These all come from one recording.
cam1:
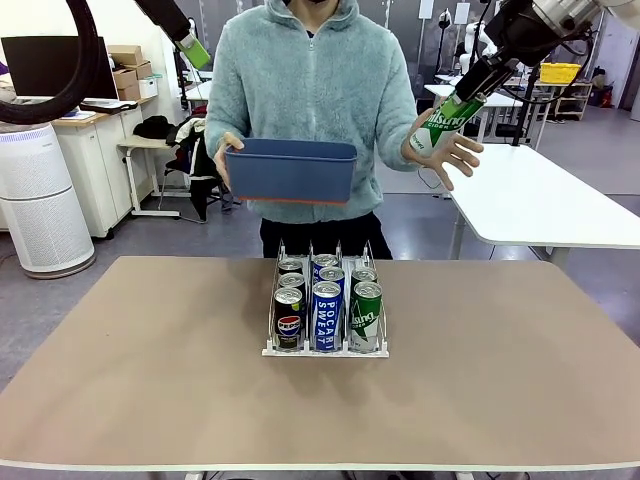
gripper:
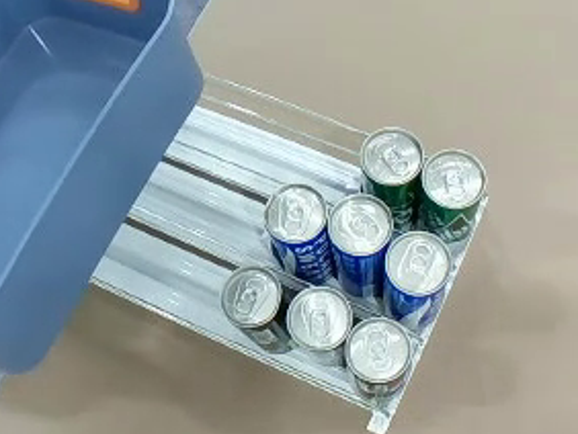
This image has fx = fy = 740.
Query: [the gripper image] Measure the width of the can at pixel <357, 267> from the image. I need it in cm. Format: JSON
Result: {"result_cm": 4.1}
